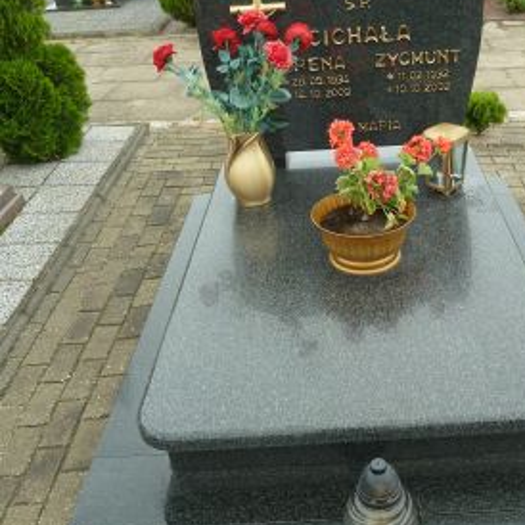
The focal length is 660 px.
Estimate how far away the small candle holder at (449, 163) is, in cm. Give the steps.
Edge pixels: (445, 122), (445, 195)
Physical size ≈ 28.6 cm
Size in the image = 195 - 122 = 73 px
Distance from the camera = focal length * physical size / size in the image = 660 * 28.6 / 73 = 258.6 cm
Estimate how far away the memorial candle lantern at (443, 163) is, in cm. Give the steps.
Edge pixels: (446, 122), (446, 195)
Physical size ≈ 28.6 cm
Size in the image = 195 - 122 = 73 px
Distance from the camera = focal length * physical size / size in the image = 660 * 28.6 / 73 = 258.6 cm
